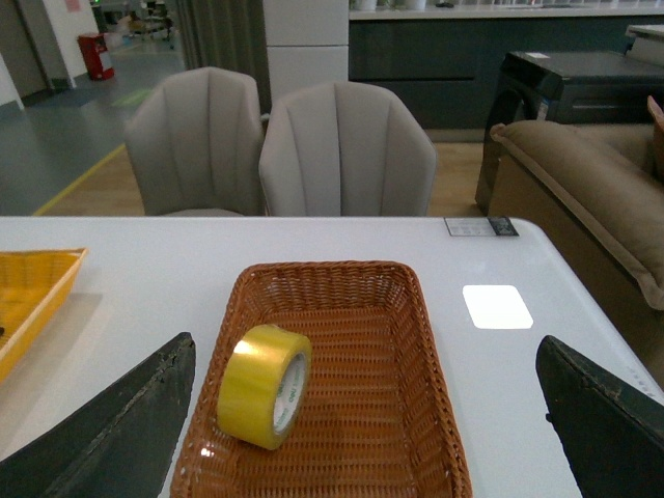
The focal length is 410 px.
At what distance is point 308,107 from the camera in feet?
3.469

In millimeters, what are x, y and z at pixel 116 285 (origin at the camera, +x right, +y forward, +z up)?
(-345, 659, -51)

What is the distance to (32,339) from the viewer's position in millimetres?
545

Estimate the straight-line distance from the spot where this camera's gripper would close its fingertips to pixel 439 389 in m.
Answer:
0.339

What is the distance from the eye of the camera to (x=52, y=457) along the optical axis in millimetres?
62

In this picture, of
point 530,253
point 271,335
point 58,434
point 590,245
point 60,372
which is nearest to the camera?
point 58,434

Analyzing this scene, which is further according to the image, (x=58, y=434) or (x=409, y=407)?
(x=409, y=407)

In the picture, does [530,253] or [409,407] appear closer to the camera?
[409,407]

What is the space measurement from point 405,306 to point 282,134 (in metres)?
0.656

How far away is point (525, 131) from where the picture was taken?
1418 millimetres

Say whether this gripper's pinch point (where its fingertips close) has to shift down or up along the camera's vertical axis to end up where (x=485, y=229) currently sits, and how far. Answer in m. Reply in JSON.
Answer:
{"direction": "up", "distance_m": 0.069}

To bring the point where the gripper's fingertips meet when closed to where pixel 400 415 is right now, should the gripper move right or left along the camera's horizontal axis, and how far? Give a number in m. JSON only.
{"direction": "right", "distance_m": 0.066}

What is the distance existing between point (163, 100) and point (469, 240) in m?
1.029

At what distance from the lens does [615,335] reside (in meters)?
0.574

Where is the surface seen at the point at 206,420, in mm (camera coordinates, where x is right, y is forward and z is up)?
(-118, 388, -157)

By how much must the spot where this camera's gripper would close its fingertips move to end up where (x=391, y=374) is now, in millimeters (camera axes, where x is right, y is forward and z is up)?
(63, 387, -119)

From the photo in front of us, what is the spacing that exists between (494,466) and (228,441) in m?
0.264

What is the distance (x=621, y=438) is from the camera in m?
0.074

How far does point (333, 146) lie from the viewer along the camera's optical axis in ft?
3.582

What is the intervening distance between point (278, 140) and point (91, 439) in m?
1.015

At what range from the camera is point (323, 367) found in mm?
496

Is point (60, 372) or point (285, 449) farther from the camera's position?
point (60, 372)

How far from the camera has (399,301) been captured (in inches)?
21.88

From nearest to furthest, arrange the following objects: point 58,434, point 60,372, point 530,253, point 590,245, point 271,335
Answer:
1. point 58,434
2. point 271,335
3. point 60,372
4. point 530,253
5. point 590,245

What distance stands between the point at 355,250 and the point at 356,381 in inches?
11.69

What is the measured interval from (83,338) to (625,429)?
2.092 ft

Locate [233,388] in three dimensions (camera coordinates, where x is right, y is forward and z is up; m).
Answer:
(-0.088, 0.371, -0.121)
